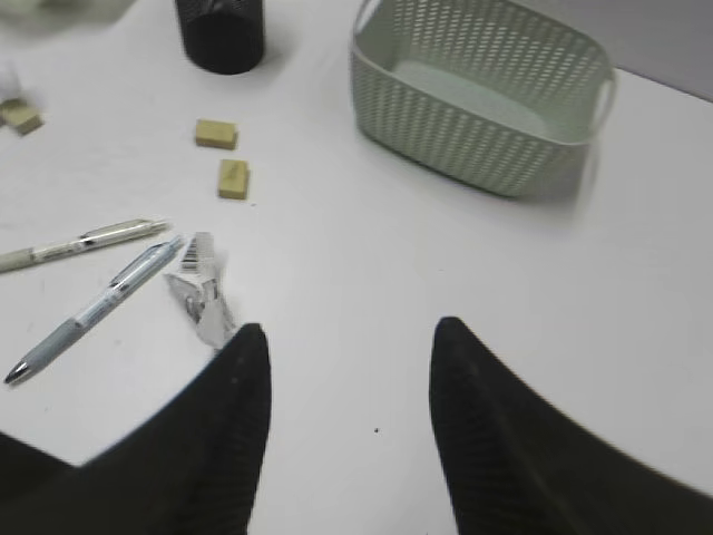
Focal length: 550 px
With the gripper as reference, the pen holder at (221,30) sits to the left.
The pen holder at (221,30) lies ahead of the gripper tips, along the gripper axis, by 0.41 meters.
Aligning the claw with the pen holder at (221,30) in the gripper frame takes 0.10 meters left and 0.05 meters up.
